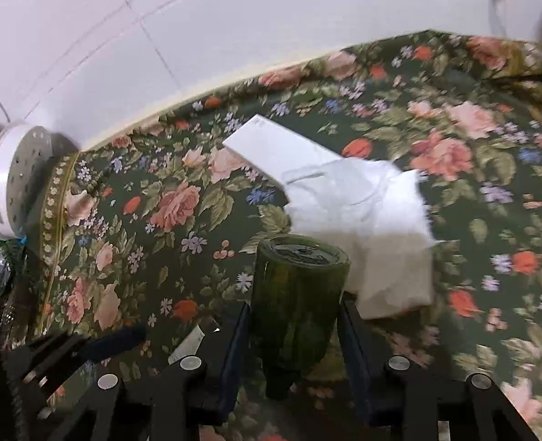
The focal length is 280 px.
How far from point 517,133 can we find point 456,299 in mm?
192

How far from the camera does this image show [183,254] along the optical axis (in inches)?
9.31

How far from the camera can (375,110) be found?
25.7 cm

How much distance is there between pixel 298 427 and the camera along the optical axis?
0.434ft

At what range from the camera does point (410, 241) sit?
0.17 m

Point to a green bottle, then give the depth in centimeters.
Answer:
[299,296], 9.4 centimeters

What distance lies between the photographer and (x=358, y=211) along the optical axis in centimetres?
17.9

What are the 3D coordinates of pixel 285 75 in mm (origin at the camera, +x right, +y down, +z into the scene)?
(14, -165, 284)

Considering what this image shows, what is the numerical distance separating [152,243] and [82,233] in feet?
0.53

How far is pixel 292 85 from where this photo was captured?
30.0cm

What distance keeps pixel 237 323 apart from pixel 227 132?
26.5 cm

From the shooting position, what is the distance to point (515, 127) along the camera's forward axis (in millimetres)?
188

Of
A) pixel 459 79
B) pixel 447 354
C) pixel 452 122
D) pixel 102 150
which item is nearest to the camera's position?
pixel 447 354

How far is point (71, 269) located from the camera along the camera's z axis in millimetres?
293

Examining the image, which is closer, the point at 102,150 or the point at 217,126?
the point at 217,126

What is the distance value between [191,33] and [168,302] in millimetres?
288

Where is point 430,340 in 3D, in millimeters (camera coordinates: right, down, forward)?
(94, 70, 134)

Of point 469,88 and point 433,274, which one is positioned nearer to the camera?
point 433,274
